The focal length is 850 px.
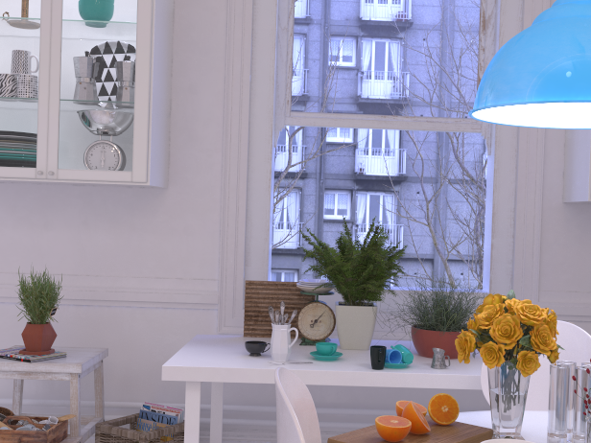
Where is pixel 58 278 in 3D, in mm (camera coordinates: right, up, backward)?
(-1065, -258, -3911)

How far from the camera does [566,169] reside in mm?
3772

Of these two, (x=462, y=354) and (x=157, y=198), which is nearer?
(x=462, y=354)

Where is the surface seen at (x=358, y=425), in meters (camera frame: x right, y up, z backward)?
(0.28, -0.91, -3.80)

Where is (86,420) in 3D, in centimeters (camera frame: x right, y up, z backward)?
(-89, -85, -369)

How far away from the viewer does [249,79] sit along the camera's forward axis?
3.87 m

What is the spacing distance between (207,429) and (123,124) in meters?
1.42

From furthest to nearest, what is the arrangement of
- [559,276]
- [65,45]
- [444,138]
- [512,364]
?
[444,138] → [559,276] → [65,45] → [512,364]

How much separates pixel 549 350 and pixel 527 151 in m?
2.09

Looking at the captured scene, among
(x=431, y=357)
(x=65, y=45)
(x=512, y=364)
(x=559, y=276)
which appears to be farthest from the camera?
(x=559, y=276)

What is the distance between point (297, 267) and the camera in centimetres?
722

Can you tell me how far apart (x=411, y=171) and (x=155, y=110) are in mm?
3915

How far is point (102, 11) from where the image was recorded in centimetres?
350

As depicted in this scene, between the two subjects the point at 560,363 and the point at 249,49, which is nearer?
the point at 560,363

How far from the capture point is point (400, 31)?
3.99 meters

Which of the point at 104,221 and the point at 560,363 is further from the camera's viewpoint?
the point at 104,221

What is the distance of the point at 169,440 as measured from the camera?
351 centimetres

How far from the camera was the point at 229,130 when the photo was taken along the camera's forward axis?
3.87 m

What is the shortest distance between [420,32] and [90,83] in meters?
1.53

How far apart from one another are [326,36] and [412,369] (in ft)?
5.83

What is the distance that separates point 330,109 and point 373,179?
10.6 ft

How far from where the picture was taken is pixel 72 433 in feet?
11.0

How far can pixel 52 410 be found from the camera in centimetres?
392
